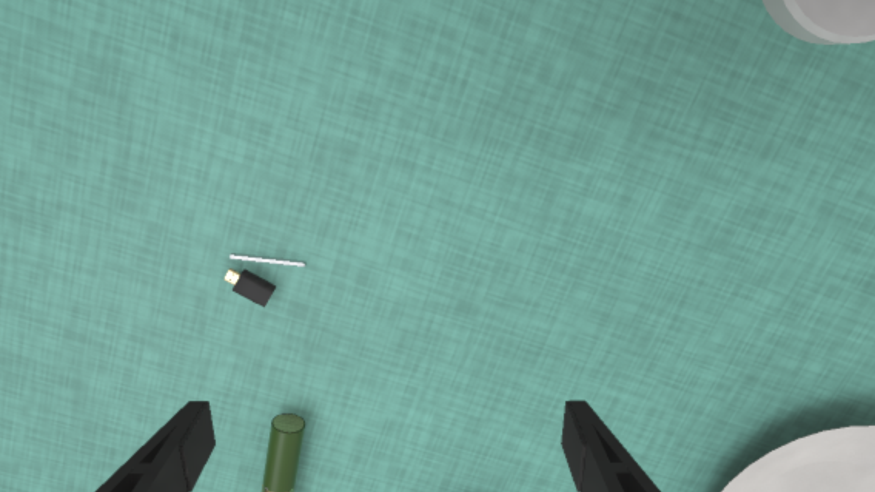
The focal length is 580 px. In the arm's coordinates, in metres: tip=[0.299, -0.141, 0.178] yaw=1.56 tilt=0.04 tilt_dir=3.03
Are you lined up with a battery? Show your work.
Battery: pixel (281, 468)
Spot straight below the gripper: (404, 238)
Offset right in the image ≈ -0.077 m
Offset up in the image ≈ -0.143 m
Image right, in the arm's axes = (cos(yaw), sin(yaw)) = (cos(1.56), sin(1.56)) = (0.011, 1.000)
Image up, in the arm's axes = (-sin(yaw), cos(yaw)) = (-1.000, 0.011)
Move = offset right · image right + offset up · image up = -0.077 · (0.011, 1.000) + (-0.143) · (-1.000, 0.011) = (0.142, -0.079) m
New position = tip + move = (0.299, -0.141) + (0.142, -0.079) = (0.441, -0.220) m
Distance to move = √(0.142² + (-0.079)²) = 0.162 m
Lined up (within 0.02 m)? 0.162 ≥ 0.02, so no
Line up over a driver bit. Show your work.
Driver bit: pixel (268, 259)
Spot straight below the gripper: (404, 238)
Offset right in the image ≈ -0.078 m
Offset up in the image ≈ -0.012 m
Image right, in the arm's axes = (cos(yaw), sin(yaw)) = (cos(1.56), sin(1.56)) = (0.011, 1.000)
Image up, in the arm's axes = (-sin(yaw), cos(yaw)) = (-1.000, 0.011)
Move = offset right · image right + offset up · image up = -0.078 · (0.011, 1.000) + (-0.012) · (-1.000, 0.011) = (0.011, -0.078) m
New position = tip + move = (0.299, -0.141) + (0.011, -0.078) = (0.310, -0.219) m
Distance to move = √(0.011² + (-0.078)²) = 0.079 m
Lined up before moving (within 0.02 m)? 0.079 ≥ 0.02, so no
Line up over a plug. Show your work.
Plug: pixel (250, 286)
Spot straight below the gripper: (404, 238)
Offset right in the image ≈ -0.089 m
Offset up in the image ≈ -0.027 m
Image right, in the arm's axes = (cos(yaw), sin(yaw)) = (cos(1.56), sin(1.56)) = (0.011, 1.000)
Image up, in the arm's axes = (-sin(yaw), cos(yaw)) = (-1.000, 0.011)
Move = offset right · image right + offset up · image up = -0.089 · (0.011, 1.000) + (-0.027) · (-1.000, 0.011) = (0.026, -0.089) m
New position = tip + move = (0.299, -0.141) + (0.026, -0.089) = (0.325, -0.230) m
Distance to move = √(0.026² + (-0.089)²) = 0.093 m
Lined up before moving (within 0.02 m)? 0.093 ≥ 0.02, so no
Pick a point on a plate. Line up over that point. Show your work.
Plate: pixel (824, 489)
Spot straight below the gripper: (404, 238)
Offset right in the image ≈ 0.281 m
Offset up in the image ≈ -0.175 m
Image right, in the arm's axes = (cos(yaw), sin(yaw)) = (cos(1.56), sin(1.56)) = (0.011, 1.000)
Image up, in the arm's axes = (-sin(yaw), cos(yaw)) = (-1.000, 0.011)
Move = offset right · image right + offset up · image up = 0.281 · (0.011, 1.000) + (-0.175) · (-1.000, 0.011) = (0.178, 0.279) m
New position = tip + move = (0.299, -0.141) + (0.178, 0.279) = (0.477, 0.138) m
Distance to move = √(0.178² + 0.279²) = 0.331 m
Lined up before moving (within 0.02 m)? 0.331 ≥ 0.02, so no
